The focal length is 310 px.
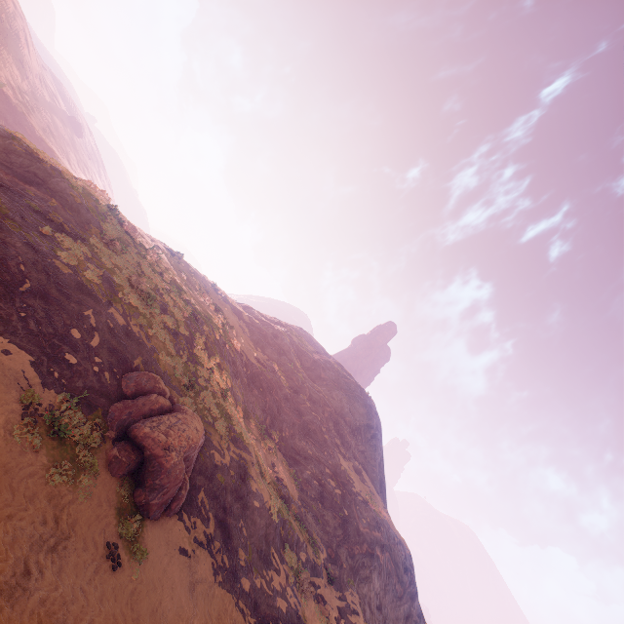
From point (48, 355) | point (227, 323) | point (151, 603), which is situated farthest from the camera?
point (227, 323)

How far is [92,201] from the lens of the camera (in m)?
19.3

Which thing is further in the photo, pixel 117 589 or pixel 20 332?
pixel 20 332

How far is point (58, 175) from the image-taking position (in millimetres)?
17750

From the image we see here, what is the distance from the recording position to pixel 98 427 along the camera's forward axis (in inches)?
450

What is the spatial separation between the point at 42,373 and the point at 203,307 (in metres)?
16.2

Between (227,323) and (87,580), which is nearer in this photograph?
(87,580)

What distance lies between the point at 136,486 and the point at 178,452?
5.53ft

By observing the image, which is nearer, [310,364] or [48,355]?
[48,355]

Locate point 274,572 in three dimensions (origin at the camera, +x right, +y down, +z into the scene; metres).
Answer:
(-1.95, 13.57, 16.23)

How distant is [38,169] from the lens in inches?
656

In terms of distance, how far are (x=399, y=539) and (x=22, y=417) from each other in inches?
1398

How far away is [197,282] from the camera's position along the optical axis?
3195cm

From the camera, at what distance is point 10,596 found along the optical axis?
6129mm

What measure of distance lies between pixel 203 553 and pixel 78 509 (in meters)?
6.10

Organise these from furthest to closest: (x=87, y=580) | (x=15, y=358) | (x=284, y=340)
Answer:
(x=284, y=340), (x=15, y=358), (x=87, y=580)

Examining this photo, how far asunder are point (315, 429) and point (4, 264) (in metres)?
29.3

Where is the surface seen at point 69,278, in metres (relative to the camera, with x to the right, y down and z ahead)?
(-10.45, -1.45, 13.46)

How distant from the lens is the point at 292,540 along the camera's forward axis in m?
19.4

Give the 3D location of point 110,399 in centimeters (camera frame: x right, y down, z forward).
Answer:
(-804, 348, 1245)

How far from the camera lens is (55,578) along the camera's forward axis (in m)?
7.25

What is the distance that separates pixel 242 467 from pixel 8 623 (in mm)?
12622

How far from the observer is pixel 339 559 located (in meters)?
23.3
